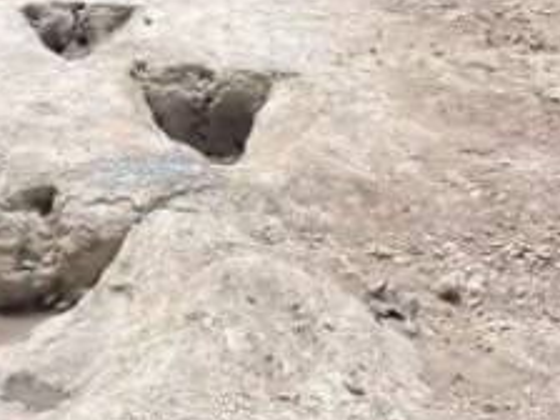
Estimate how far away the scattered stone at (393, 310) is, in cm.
268.9
